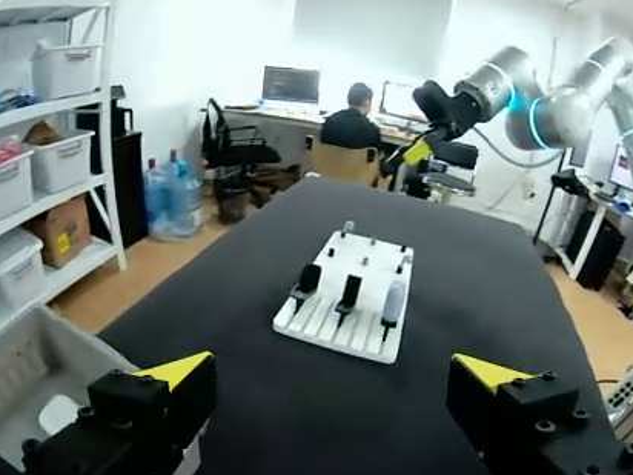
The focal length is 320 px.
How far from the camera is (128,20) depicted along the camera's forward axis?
148.7 centimetres

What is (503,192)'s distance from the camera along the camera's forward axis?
9.108 ft

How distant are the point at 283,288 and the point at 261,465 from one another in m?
0.272

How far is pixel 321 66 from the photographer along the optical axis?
2.894m

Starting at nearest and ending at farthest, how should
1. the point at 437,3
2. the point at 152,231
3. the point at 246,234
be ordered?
the point at 246,234 < the point at 152,231 < the point at 437,3

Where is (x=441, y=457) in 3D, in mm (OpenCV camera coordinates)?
(117, 211, 241)

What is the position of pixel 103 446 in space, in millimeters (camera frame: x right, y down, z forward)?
(-48, 45, 48)

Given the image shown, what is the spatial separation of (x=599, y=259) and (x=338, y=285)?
8.541 ft

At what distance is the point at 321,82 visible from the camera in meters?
2.953

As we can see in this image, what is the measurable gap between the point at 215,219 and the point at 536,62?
3148mm

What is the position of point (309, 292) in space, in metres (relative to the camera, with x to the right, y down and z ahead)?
(-0.009, 0.074, 0.427)

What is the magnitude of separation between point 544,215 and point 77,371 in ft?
9.987

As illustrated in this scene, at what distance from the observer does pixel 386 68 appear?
270.3 centimetres

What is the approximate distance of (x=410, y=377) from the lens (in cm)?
33.7

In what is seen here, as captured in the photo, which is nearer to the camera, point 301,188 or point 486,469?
point 486,469

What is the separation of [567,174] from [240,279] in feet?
7.769

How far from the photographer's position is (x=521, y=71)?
1.525 feet

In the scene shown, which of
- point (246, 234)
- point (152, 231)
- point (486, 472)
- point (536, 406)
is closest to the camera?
point (536, 406)

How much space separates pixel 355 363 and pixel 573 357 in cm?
35.2

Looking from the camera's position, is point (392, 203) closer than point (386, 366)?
No

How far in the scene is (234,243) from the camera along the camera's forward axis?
0.573 meters

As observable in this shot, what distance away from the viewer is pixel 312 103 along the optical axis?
289.7cm

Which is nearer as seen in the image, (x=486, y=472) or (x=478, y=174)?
(x=486, y=472)
